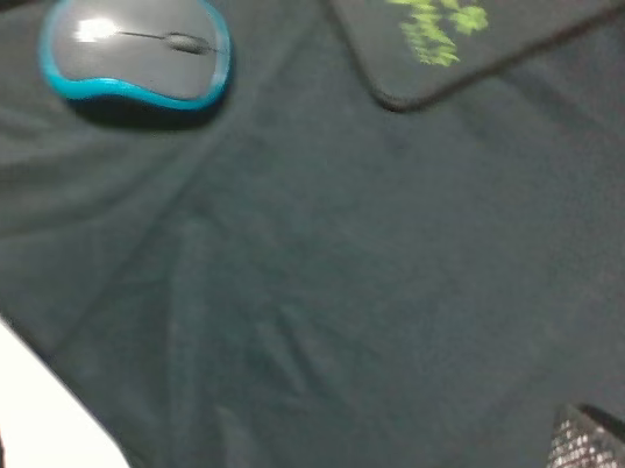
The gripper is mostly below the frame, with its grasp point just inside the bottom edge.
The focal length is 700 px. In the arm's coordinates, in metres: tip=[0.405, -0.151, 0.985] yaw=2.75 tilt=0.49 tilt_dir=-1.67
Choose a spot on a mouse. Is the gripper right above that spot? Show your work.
Mouse: at (157, 52)
Going straight down, the gripper lands at: (331, 376)
Gap right in the picture ≈ -0.084 m
Gap up in the picture ≈ 0.165 m
Picture right, in the arm's axes = (cos(yaw), sin(yaw)) = (cos(2.75), sin(2.75)) = (-0.924, 0.382)
Picture up, in the arm's axes = (-sin(yaw), cos(yaw)) = (-0.382, -0.924)
Move = gap right × picture right + gap up × picture up = -0.084 × (-0.924, 0.382) + 0.165 × (-0.382, -0.924) = (0.015, -0.185) m
Goal = tip + move = (0.405, -0.151) + (0.015, -0.185) = (0.420, -0.336) m
Distance to move = √(0.015² + (-0.185)²) = 0.186 m
Lined up (within 0.02 m)? 0.186 ≥ 0.02, so no
